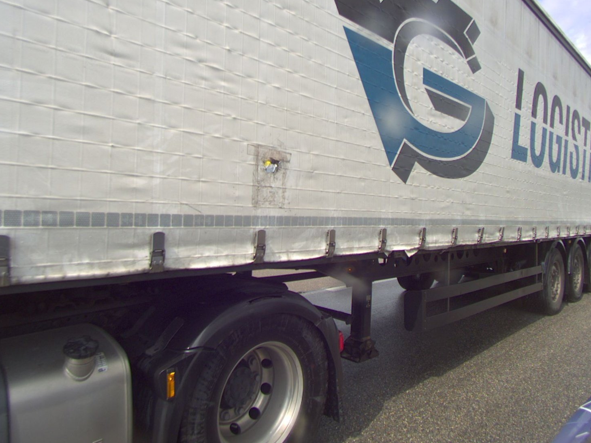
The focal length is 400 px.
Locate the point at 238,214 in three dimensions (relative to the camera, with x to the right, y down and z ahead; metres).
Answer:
(-0.25, -0.03, 1.76)

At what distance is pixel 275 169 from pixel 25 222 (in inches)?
41.3

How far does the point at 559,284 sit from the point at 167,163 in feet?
21.9

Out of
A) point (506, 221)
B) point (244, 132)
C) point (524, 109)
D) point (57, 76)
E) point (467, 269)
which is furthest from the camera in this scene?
point (467, 269)

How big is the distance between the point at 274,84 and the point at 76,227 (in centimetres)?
107

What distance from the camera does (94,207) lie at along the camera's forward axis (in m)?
1.43

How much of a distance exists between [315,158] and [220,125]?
644mm

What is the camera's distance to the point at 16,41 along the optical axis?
1.22m

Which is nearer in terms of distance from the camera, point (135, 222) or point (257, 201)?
point (135, 222)

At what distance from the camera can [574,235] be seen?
21.1 ft

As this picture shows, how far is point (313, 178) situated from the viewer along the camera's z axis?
2133mm

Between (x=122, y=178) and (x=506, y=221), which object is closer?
(x=122, y=178)

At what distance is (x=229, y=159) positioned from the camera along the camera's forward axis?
1661mm

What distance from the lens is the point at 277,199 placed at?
1.99m

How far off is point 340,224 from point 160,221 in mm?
1092

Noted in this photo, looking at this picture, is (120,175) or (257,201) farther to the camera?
(257,201)

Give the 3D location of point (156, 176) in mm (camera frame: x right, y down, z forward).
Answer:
(-547, -170, 1537)

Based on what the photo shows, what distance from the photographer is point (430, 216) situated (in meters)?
3.18

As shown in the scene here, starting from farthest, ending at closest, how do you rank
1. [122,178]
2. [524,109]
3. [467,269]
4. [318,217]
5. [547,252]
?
[467,269] → [547,252] → [524,109] → [318,217] → [122,178]

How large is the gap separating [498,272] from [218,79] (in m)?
6.01

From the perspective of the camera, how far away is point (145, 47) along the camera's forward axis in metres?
1.46

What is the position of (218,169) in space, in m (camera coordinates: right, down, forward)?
(-0.30, -0.20, 1.56)

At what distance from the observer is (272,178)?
190 centimetres
